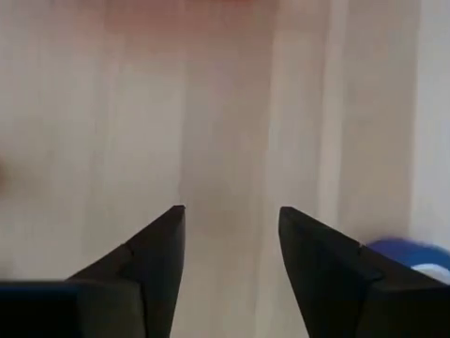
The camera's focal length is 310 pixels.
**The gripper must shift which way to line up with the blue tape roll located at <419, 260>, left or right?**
right

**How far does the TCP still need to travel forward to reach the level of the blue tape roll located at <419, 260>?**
4.3 cm

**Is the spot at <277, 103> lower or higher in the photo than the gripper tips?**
higher

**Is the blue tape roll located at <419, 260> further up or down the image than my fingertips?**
down

